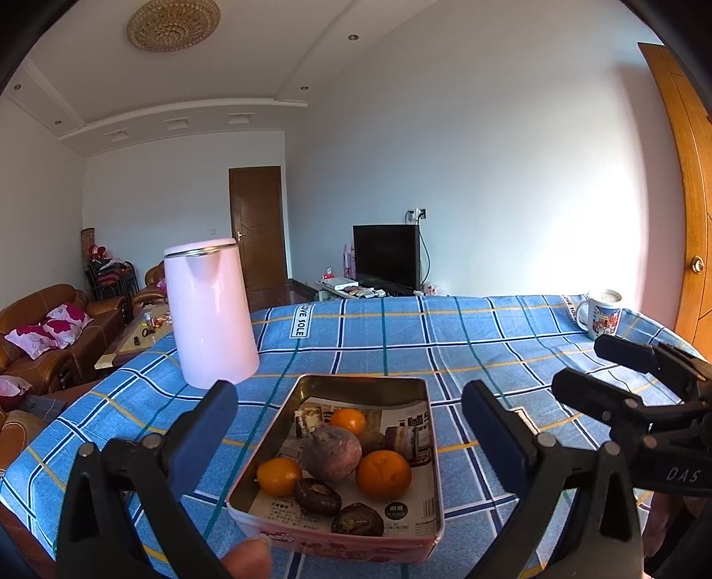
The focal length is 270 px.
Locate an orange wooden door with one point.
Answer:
(690, 200)

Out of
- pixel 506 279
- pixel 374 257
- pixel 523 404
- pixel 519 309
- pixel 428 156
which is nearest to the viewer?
pixel 523 404

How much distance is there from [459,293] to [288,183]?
3.558m

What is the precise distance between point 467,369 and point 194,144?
4.650m

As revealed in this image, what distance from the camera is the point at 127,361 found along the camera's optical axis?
1.163 m

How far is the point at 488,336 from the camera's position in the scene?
0.469 m

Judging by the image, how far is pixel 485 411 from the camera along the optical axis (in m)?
0.086

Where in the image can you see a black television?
[386, 256]

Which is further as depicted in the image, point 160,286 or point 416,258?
point 160,286

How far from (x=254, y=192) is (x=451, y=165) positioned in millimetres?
3480

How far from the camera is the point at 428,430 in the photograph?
8.87 inches

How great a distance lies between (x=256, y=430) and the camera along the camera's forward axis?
27.7 centimetres

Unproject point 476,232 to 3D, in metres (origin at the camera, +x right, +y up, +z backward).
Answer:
(0.757, 0.426, -1.441)

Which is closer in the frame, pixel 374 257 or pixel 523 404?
pixel 523 404

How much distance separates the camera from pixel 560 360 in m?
0.357

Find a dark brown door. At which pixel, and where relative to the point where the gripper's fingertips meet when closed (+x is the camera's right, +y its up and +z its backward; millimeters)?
(257,227), offset (-1495, 1307, -4046)

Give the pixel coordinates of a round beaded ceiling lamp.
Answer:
[174,24]

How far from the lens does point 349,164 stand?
2.465 m

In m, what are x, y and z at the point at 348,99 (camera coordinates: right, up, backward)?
(-0.002, 2.110, -2.219)

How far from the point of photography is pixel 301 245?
4.022 m

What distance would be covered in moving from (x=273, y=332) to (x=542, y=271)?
1300mm
